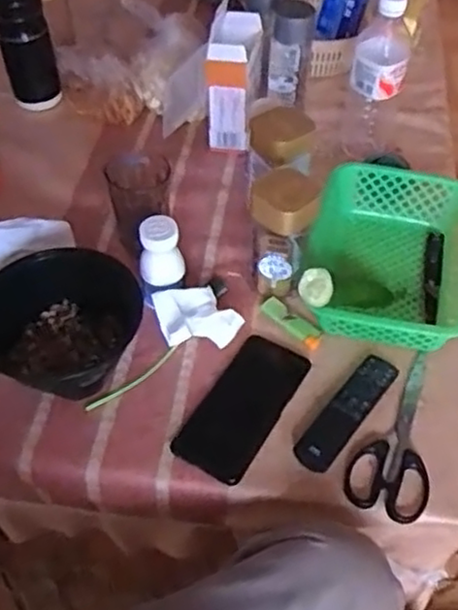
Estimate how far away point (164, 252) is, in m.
0.697
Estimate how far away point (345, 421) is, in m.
0.670
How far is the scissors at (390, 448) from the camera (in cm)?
67.7
